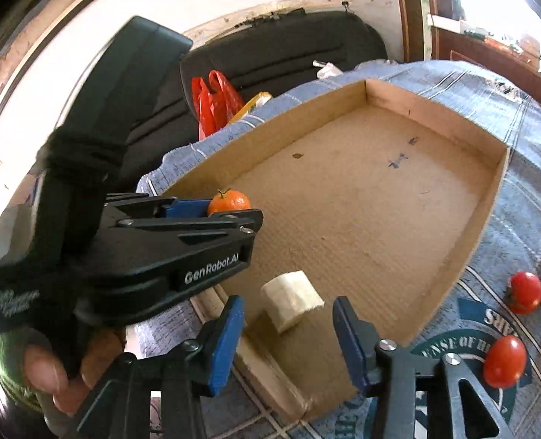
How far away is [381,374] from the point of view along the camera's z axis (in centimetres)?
5.6

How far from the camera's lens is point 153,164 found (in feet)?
3.478

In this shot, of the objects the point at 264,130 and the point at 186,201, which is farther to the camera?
the point at 264,130

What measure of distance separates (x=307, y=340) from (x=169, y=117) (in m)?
1.148

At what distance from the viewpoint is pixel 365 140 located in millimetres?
223

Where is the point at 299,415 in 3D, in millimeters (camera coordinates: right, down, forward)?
(12, 92, 80)

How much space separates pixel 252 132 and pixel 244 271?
135 mm

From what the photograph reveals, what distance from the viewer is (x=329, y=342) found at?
0.400 ft

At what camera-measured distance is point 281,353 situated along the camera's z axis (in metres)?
0.125

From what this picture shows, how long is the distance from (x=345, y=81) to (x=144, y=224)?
36.9cm

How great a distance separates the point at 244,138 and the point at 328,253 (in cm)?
13.8

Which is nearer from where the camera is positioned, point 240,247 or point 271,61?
point 240,247

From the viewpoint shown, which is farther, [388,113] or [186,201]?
[388,113]

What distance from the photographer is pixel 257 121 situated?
278mm

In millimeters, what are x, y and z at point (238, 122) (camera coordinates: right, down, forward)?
(-45, -133, 294)

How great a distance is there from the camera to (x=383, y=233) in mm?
155

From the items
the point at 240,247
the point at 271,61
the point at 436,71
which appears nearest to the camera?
the point at 240,247

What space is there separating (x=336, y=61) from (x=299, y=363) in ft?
3.972

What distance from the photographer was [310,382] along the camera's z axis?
0.110 meters

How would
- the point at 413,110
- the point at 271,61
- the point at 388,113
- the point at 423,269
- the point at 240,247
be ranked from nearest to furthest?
the point at 240,247
the point at 423,269
the point at 413,110
the point at 388,113
the point at 271,61

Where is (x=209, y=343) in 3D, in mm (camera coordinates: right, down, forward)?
(-24, 46, 77)

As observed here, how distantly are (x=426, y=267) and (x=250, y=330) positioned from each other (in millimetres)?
128

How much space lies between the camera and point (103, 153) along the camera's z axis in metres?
0.052
